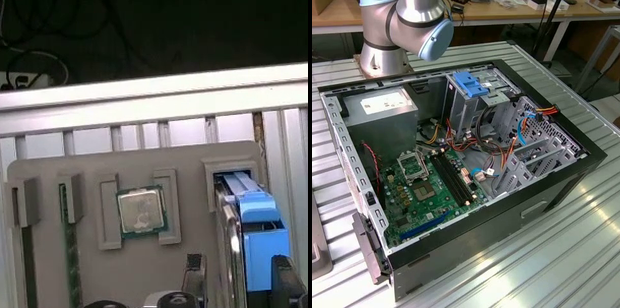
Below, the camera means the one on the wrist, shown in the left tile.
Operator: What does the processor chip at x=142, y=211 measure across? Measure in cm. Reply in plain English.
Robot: The processor chip at x=142, y=211 has a width of 3.6 centimetres.
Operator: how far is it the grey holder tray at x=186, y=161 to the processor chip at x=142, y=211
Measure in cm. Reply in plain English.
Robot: The distance of the grey holder tray at x=186, y=161 from the processor chip at x=142, y=211 is about 5.3 centimetres.
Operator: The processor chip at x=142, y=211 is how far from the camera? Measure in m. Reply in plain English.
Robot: Looking through the camera, the processor chip at x=142, y=211 is about 0.314 metres away.
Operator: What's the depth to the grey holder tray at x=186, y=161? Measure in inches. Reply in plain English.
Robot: The grey holder tray at x=186, y=161 has a depth from the camera of 12.9 inches.
